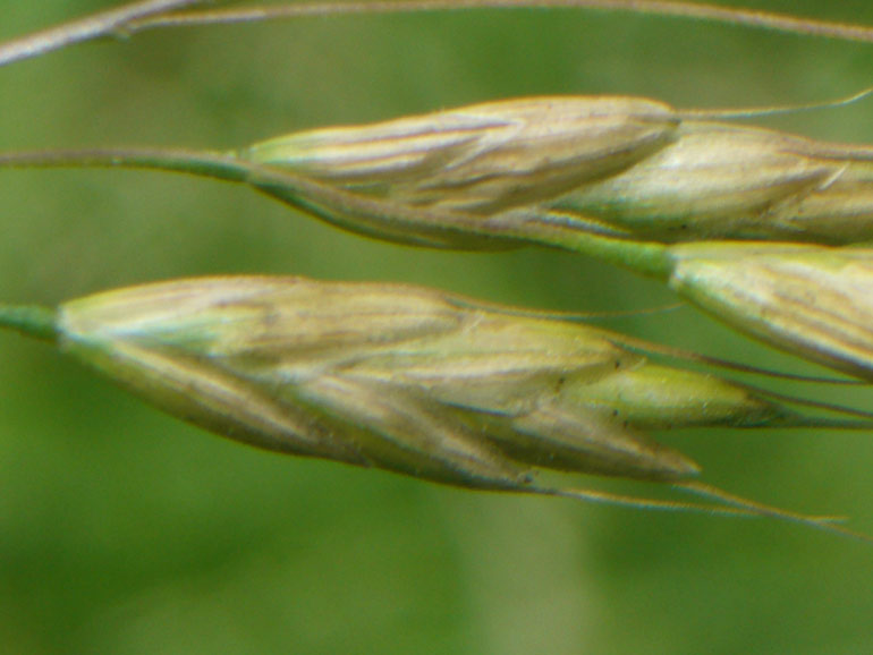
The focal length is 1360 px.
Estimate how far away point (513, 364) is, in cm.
3.0
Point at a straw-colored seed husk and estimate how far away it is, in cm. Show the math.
Pixel: (399, 380)
Endpoints: (59, 329), (779, 419)
Size in pixels = √((779 − 59)² + (419 − 329)²) = 726 px
Actual size ≈ 1.6 cm
Depth = focal length × actual size ÷ size in pixels = 1360 × 1.6 ÷ 726 = 3.0 cm
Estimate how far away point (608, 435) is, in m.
0.030
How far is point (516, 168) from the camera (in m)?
0.031
